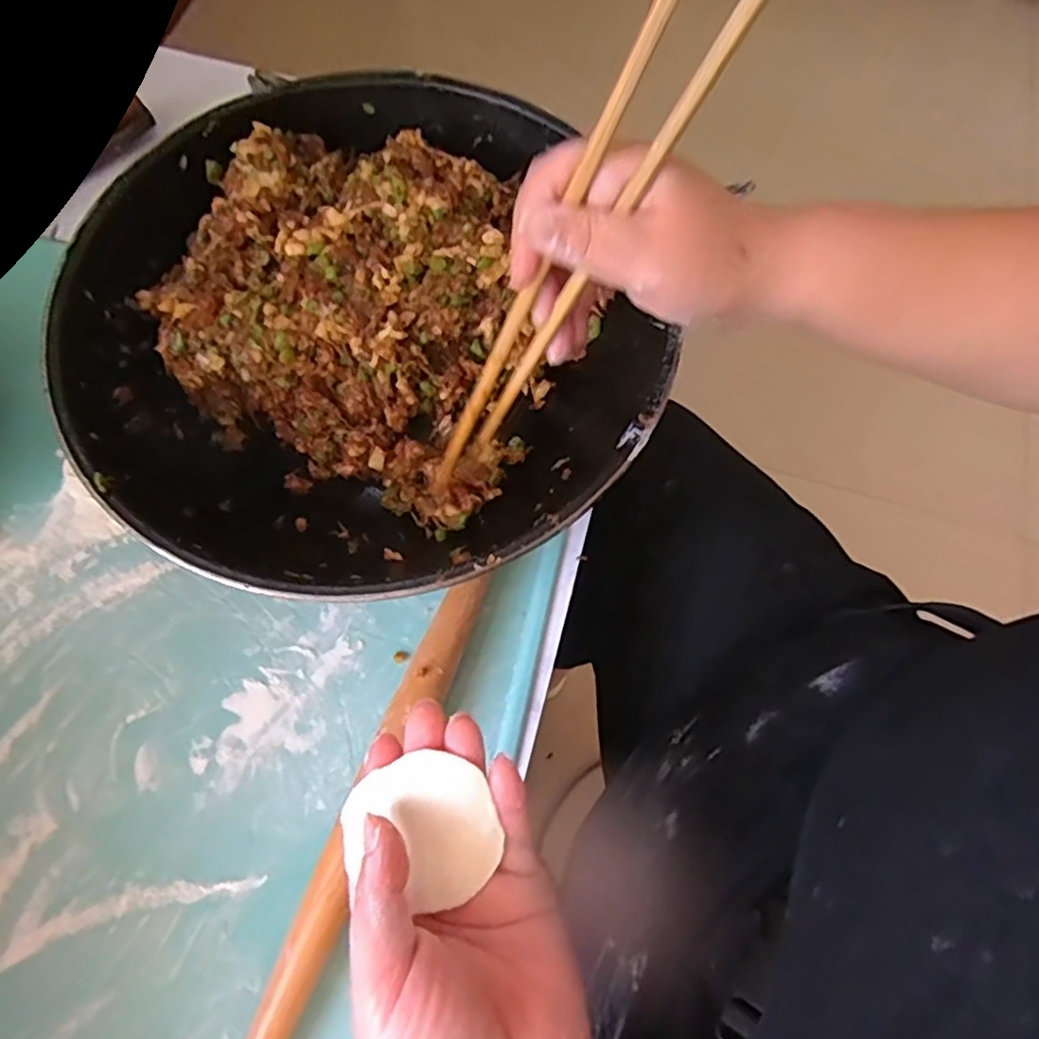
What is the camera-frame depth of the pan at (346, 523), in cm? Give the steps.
Edges: (44, 334), (681, 334)
True size parallel to the image plane ≈ 37.2 cm
Size in the image = 681 - 44 = 637 px
Focal length ≈ 660 px
Depth = focal length × true size / size in the image = 660 × 37.2 / 637 = 38.5 cm
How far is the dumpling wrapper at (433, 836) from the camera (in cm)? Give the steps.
Edges: (422, 749), (422, 914)
True size parallel to the image plane ≈ 6.2 cm
Size in the image = 914 - 749 = 165 px
Depth = focal length × true size / size in the image = 660 × 6.2 / 165 = 24.8 cm
